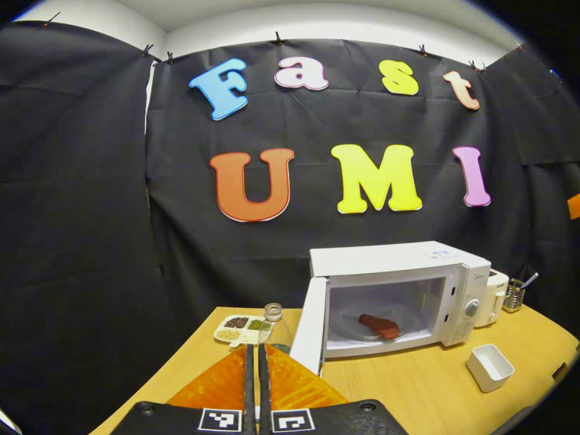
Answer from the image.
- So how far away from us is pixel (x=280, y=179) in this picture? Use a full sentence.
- The range from the camera to pixel (x=280, y=179) is 85 cm.
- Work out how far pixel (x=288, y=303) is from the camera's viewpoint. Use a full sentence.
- The estimated depth of pixel (x=288, y=303) from the camera is 83 cm.
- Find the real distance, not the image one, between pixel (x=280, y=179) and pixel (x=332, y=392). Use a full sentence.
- The straight-line distance between pixel (x=280, y=179) and pixel (x=332, y=392) is 81 cm.
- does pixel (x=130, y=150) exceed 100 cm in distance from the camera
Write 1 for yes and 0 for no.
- 0
